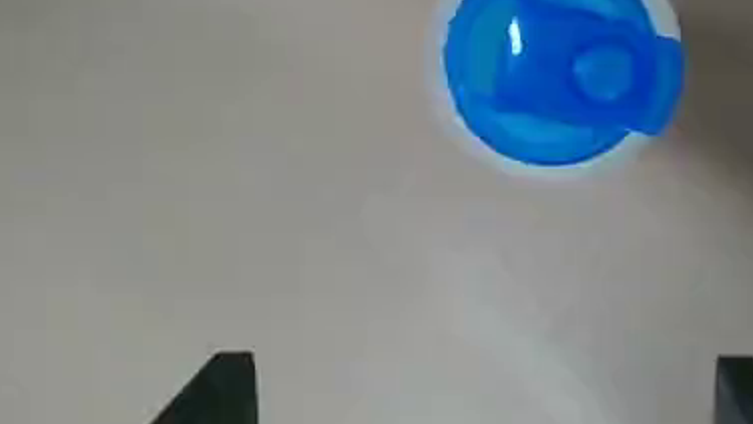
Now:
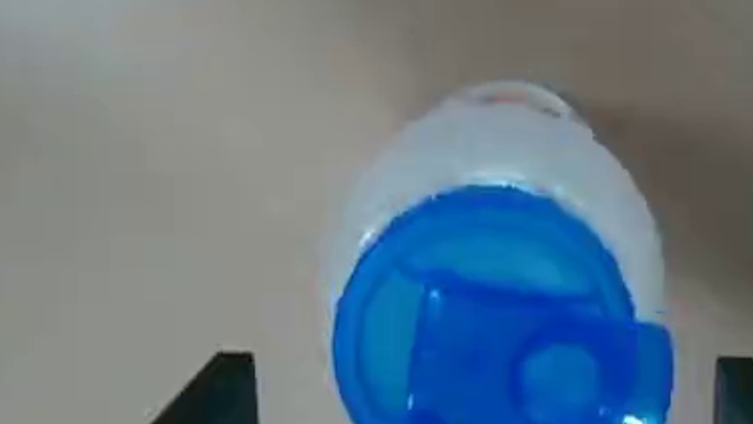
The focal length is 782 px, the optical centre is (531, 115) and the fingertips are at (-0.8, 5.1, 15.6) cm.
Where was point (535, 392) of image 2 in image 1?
[581, 90]
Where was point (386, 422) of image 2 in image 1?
[479, 108]
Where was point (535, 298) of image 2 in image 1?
[590, 15]
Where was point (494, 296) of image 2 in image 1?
[561, 13]
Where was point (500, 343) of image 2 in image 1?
[560, 55]
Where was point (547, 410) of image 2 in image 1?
[589, 103]
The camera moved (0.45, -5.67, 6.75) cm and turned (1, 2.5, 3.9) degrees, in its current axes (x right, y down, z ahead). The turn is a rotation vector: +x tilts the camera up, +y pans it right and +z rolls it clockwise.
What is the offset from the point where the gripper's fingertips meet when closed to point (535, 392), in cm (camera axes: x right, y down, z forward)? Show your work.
In image 1: (581, 90)
Lens distortion: small
With the camera's turn undone = (581, 90) rotated by (-1, -2.5, -3.9) degrees = (545, 102)
Parallax in y = 102 - 392 = -290 px
Pixels from centre = 102 - 115 = -13 px
Depth = (focal length * move down - pixels from centre * move ahead) / parallax = (782 * (-5.67) - (-13) * 6.75) / (-290) = (-4433.94 - (-87.75)) / (-290) = -4346.19 / (-290) = 15.0 cm
Right of the camera = (x - centre x) * depth / focal length = (535 - 531) * 15.0 / 782 = 0.1 cm
Down from the camera = (y - centre y) * depth / focal length = (392 - 115) * 15.0 / 782 = 5.3 cm
Offset = (right, down, depth) - fingertips = (0.1, 5.3, 15.0) - (-0.8, 5.1, 15.6) = (0.9, 0.2, -0.6) cm
Between the fingers? yes
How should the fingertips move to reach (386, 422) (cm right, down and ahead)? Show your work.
In image 1: (479, 108)
Lens distortion: small
With the camera's turn undone = (479, 108) rotated by (-1, -2.5, -3.9) degrees = (445, 126)
Parallax in y = 126 - 422 = -296 px
Pixels from centre = 126 - 115 = 11 px
Depth = (focal length * move down - pixels from centre * move ahead) / parallax = (782 * (-5.67) - 11 * 6.75) / (-296) = (-4433.94 - 74.25) / (-296) = -4508.19 / (-296) = 15.2 cm
Right of the camera = (x - centre x) * depth / focal length = (386 - 531) * 15.2 / 782 = -2.8 cm
Down from the camera = (y - centre y) * depth / focal length = (422 - 115) * 15.2 / 782 = 6.0 cm
Offset = (right, down, depth) - fingertips = (-2.8, 6.0, 15.2) - (-0.8, 5.1, 15.6) = (-2.0, 0.9, -0.4) cm
Between the fingers? maybe
